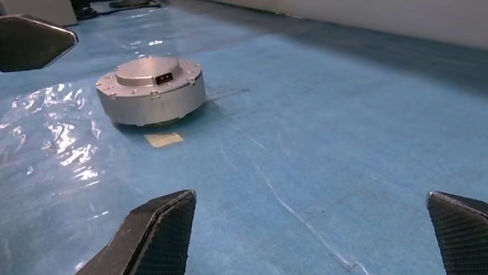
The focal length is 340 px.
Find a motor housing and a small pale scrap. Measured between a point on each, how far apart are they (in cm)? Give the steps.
Motor housing: pixel (151, 91), depth ≈ 28.7 cm
Small pale scrap: pixel (164, 140), depth ≈ 28.9 cm
Offset in the image plane ≈ 4.2 cm
Depth offset = 28.9 - 28.7 = 0.2 cm
Distance = √(offset in the image plane² + depth offset²) = √(4.2² + 0.2²) = 4.2 cm
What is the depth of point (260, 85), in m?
0.385
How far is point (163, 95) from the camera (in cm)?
29.0
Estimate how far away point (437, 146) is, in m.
0.259
